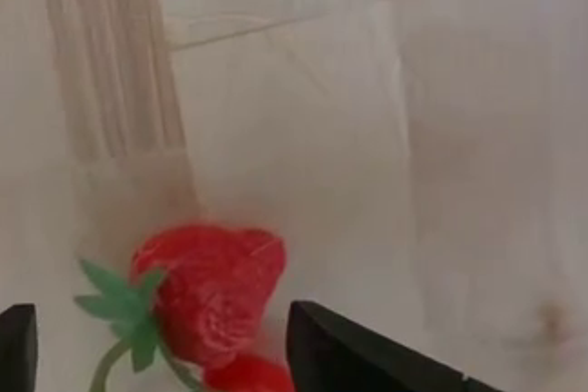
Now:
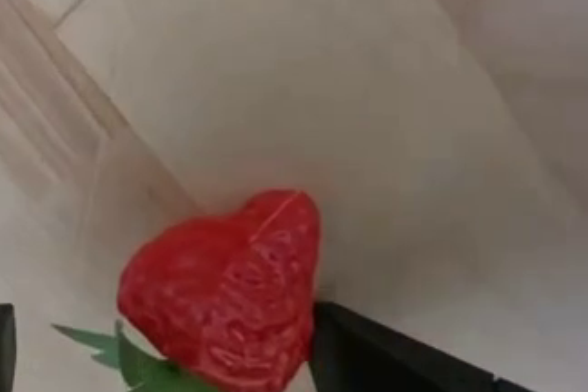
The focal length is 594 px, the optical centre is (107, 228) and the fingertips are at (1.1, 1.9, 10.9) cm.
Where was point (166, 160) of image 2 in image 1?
[197, 179]
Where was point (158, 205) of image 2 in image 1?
[174, 208]
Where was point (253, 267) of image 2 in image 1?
[248, 273]
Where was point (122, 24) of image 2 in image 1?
[219, 75]
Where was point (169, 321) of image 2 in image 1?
[182, 284]
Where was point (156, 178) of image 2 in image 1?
[183, 188]
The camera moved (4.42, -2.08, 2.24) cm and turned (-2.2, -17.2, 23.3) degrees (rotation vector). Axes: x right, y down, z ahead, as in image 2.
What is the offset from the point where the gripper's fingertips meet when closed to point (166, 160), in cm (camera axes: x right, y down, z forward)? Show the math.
Match in image 1: (197, 179)
Lens distortion: small
Corrected for the turn = (197, 179) rotated by (2.2, 17.2, -23.3) degrees = (354, 78)
Parallax in x = 354 - 166 = 188 px
Pixels from centre = 354 - 107 = 247 px
Depth = (focal length * move right - pixels from centre * move ahead) / parallax = (594 * 4.42 - 247 * 2.24) / 188 = (2625.48 - 553.28) / 188 = 2072.2 / 188 = 11.0 cm
Right of the camera = (x - centre x) * depth / focal length = (166 - 107) * 11.0 / 594 = 1.1 cm
Down from the camera = (y - centre y) * depth / focal length = (160 - 228) * 11.0 / 594 = -1.3 cm
Offset = (right, down, depth) - fingertips = (1.1, -1.3, 11.0) - (1.1, 1.9, 10.9) = (0.0, -3.2, 0.1) cm
Between the fingers? no
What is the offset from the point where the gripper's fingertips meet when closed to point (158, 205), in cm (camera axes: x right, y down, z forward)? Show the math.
Match in image 1: (174, 208)
Lens distortion: small
Corrected for the turn = (174, 208) rotated by (2.2, 17.2, -23.3) degrees = (342, 118)
Parallax in x = 342 - 158 = 184 px
Pixels from centre = 342 - 107 = 235 px
Depth = (focal length * move right - pixels from centre * move ahead) / parallax = (594 * 4.42 - 235 * 2.24) / 184 = (2625.48 - 526.4) / 184 = 2099.08 / 184 = 11.4 cm
Right of the camera = (x - centre x) * depth / focal length = (158 - 107) * 11.4 / 594 = 1.0 cm
Down from the camera = (y - centre y) * depth / focal length = (205 - 228) * 11.4 / 594 = -0.4 cm
Offset = (right, down, depth) - fingertips = (1.0, -0.4, 11.4) - (1.1, 1.9, 10.9) = (-0.1, -2.3, 0.5) cm
Between the fingers? no
